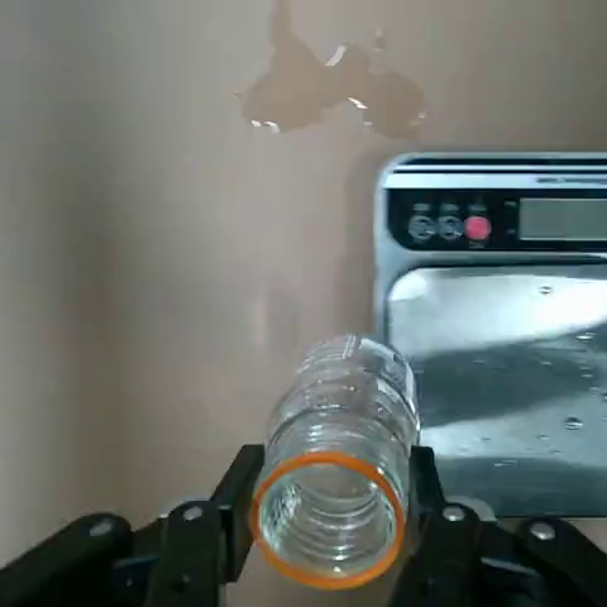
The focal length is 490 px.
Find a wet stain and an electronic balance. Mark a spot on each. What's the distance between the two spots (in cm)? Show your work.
Wet stain: pixel (291, 98), depth ≈ 26.9 cm
Electronic balance: pixel (519, 258), depth ≈ 25.9 cm
Gap across the image ≈ 15.1 cm
Depth gap = 26.9 − 25.9 = 1.0 cm
Total distance = √(gap across the image² + depth gap²) = √(15.1² + 1.0²) = 15.1 cm
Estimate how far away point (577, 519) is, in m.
0.301
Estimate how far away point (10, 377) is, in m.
0.308
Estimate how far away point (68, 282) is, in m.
0.295
